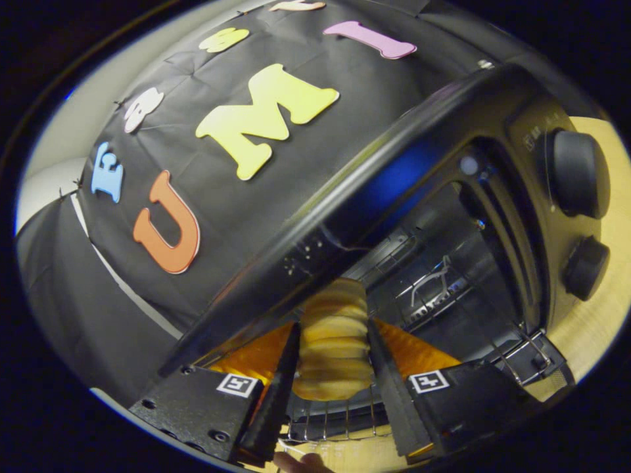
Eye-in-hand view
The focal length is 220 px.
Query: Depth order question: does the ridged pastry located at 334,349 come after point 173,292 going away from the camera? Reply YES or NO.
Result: NO
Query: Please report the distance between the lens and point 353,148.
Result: 44.0 centimeters
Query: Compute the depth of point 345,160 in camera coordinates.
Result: 44.9 centimeters
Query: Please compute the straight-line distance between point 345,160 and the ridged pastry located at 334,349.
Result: 43.6 centimeters
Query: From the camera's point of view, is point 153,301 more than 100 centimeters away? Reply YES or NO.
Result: NO
